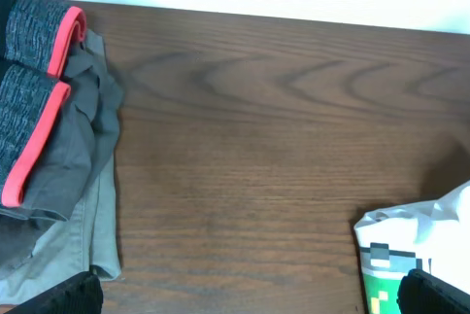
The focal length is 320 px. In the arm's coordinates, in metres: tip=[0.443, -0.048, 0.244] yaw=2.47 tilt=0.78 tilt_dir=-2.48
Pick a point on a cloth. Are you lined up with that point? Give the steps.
Cloth: at (466, 236)
Going straight down, the gripper lands at: (193, 275)
Offset right in the picture ~ 0.275 m
Offset up in the picture ~ 0.043 m
Picture right, in the arm's axes = (cos(yaw), sin(yaw)) = (cos(2.47), sin(2.47)) = (-0.783, 0.622)
Picture up, in the arm's axes = (-sin(yaw), cos(yaw)) = (-0.622, -0.783)
Move = offset right * picture right + offset up * picture up = 0.275 * (-0.783, 0.622) + 0.043 * (-0.622, -0.783) = (-0.242, 0.137) m
Target = tip + move = (0.443, -0.048) + (-0.242, 0.137) = (0.201, 0.089) m
Length of the move = sqrt((-0.242)**2 + 0.137**2) = 0.278 m
Lined up (within 0.02 m)? 0.278 >= 0.02, so no
